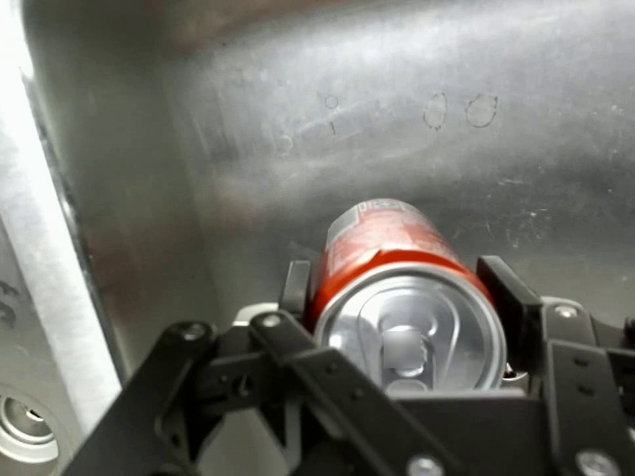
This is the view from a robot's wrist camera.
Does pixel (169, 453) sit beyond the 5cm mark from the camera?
yes
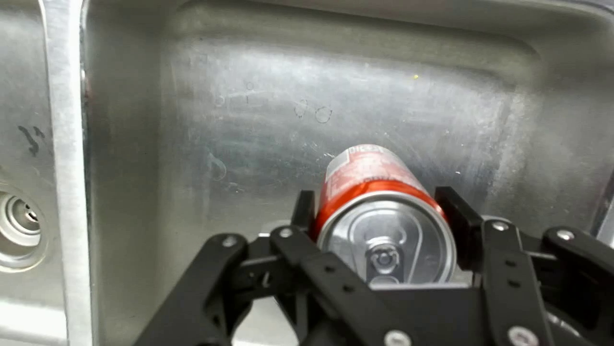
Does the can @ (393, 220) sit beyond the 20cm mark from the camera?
no
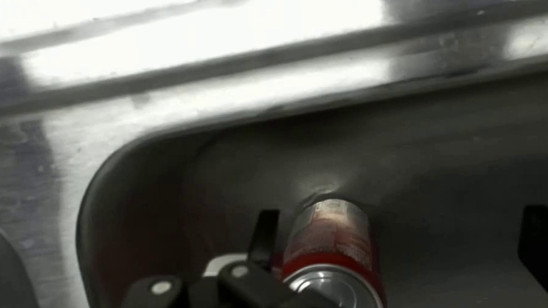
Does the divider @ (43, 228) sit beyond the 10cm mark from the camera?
yes
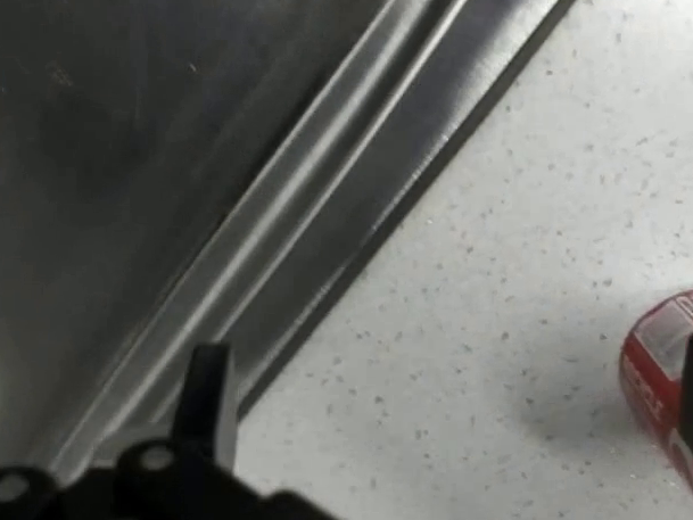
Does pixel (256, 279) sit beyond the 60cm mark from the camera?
no
